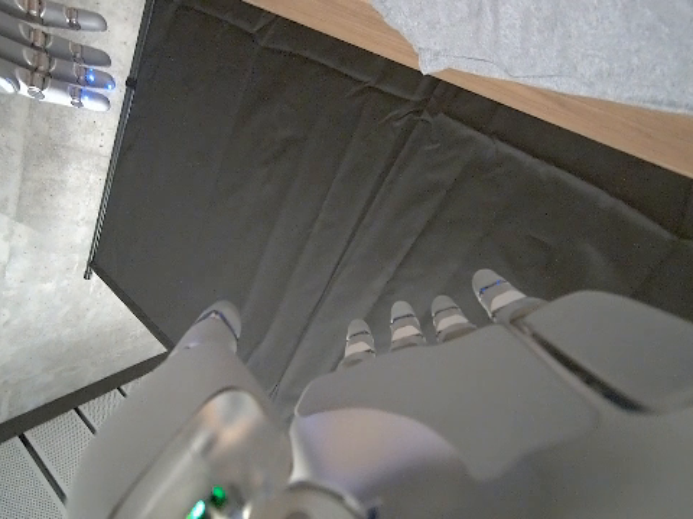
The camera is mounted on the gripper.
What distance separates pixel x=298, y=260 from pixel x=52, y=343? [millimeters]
1200 millimeters.
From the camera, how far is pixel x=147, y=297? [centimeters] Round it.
89 centimeters.
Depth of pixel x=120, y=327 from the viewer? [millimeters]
1397 millimeters.
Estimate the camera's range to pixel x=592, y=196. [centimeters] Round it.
53 centimeters.
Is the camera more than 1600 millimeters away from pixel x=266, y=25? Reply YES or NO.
NO.
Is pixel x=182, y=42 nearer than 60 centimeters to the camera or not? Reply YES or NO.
NO.
